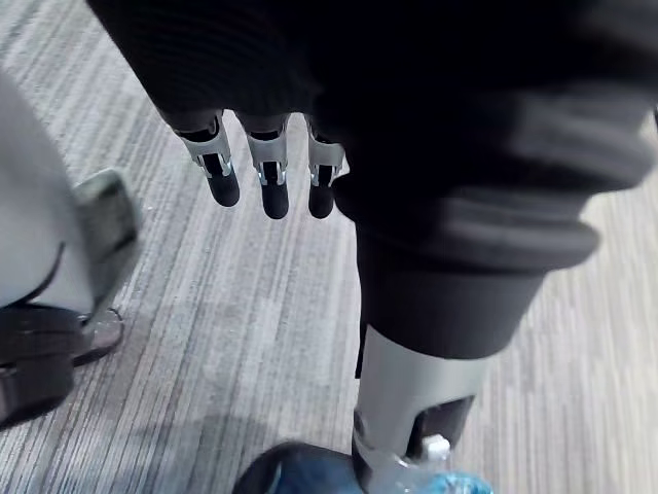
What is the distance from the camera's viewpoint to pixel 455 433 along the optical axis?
0.087 metres

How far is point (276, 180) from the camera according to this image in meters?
0.165

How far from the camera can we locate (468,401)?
3.17 inches

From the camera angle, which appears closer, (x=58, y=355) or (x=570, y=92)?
(x=570, y=92)

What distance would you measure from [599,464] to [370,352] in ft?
3.548

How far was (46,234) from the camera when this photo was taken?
154 millimetres

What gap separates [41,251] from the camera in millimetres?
151

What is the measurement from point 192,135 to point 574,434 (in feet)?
3.279

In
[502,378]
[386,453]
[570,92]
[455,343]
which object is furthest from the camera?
[502,378]

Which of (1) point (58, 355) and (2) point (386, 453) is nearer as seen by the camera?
(2) point (386, 453)

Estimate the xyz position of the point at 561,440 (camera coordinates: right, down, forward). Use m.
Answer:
(0.512, 0.418, 0.708)

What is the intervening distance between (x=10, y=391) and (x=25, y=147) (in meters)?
0.113

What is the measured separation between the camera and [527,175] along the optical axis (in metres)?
0.051

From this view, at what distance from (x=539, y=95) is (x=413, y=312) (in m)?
0.043

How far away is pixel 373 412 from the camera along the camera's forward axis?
87 millimetres

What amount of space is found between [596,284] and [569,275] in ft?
0.633

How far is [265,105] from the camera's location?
7.9cm

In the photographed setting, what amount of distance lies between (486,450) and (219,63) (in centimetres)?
70.7

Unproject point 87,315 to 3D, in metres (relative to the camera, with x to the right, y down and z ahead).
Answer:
(-0.160, 0.038, 0.201)

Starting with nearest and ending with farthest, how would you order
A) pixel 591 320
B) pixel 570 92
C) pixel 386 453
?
pixel 570 92, pixel 386 453, pixel 591 320

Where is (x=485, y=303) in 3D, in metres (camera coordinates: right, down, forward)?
(0.029, 0.009, 0.062)

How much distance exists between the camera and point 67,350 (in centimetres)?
17.5
